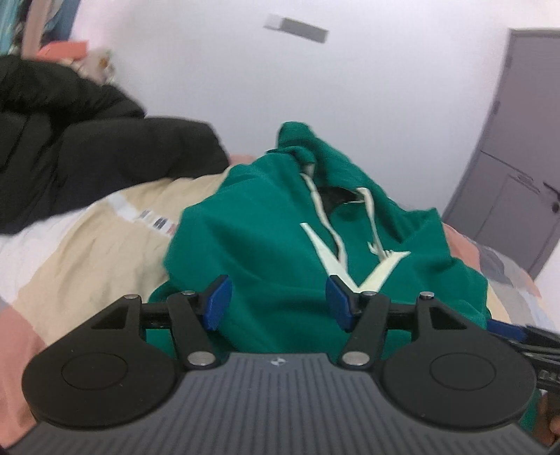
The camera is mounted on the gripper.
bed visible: yes
